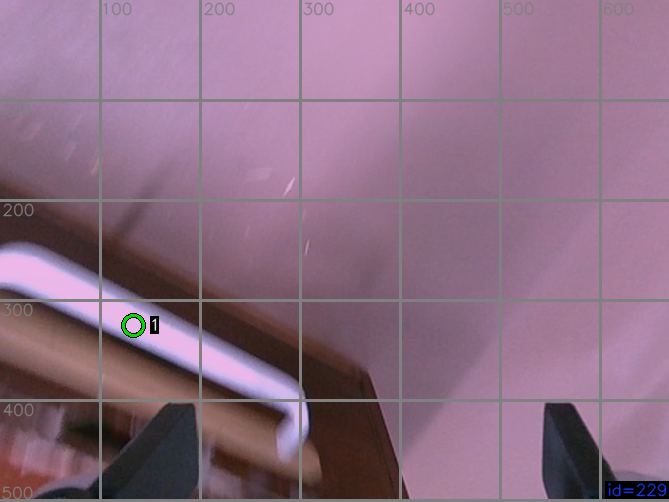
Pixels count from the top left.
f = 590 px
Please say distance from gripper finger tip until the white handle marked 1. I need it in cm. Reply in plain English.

Approximately 14.8cm.

